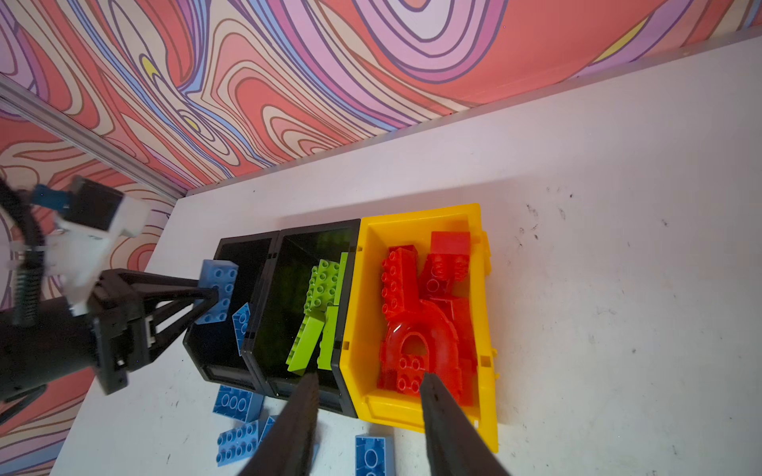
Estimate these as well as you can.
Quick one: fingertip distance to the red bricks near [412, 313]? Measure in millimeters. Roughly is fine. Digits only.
164
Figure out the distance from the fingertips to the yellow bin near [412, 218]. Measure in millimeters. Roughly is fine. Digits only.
185
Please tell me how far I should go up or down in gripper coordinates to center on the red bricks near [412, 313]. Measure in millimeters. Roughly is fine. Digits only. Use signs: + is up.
-87
